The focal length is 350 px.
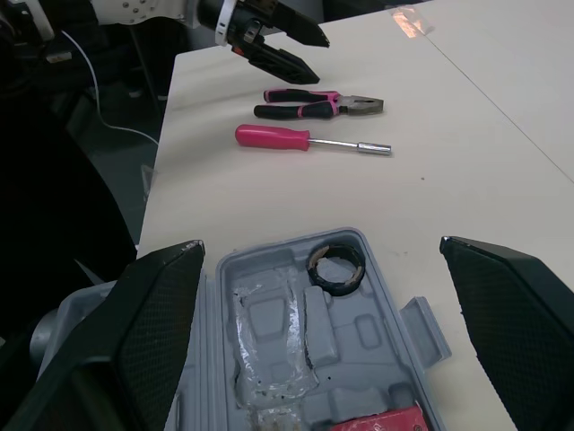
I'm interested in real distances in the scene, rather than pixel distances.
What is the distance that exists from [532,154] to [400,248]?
17.4 centimetres

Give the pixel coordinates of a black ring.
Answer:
(334, 264)

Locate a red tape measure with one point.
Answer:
(385,420)

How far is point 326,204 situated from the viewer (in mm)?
342

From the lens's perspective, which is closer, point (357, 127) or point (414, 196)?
point (414, 196)

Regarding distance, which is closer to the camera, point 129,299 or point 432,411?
point 129,299

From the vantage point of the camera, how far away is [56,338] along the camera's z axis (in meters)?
0.276

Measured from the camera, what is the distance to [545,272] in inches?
2.75

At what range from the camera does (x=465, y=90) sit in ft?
1.406

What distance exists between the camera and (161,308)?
0.071m

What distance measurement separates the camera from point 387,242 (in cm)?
29.9

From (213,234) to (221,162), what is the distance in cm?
11.2

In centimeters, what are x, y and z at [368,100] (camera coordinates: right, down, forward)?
(9.3, -13.4, 41.7)

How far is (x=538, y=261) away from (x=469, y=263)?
0.055 ft

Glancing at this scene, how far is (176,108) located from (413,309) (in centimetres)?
45.7

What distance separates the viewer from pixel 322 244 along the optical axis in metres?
0.282

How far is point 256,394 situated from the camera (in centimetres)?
22.3

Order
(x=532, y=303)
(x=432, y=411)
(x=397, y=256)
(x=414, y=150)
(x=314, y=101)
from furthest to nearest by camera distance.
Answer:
1. (x=314, y=101)
2. (x=414, y=150)
3. (x=397, y=256)
4. (x=432, y=411)
5. (x=532, y=303)

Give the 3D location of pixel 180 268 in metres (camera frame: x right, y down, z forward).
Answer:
(-0.026, 0.013, 0.084)
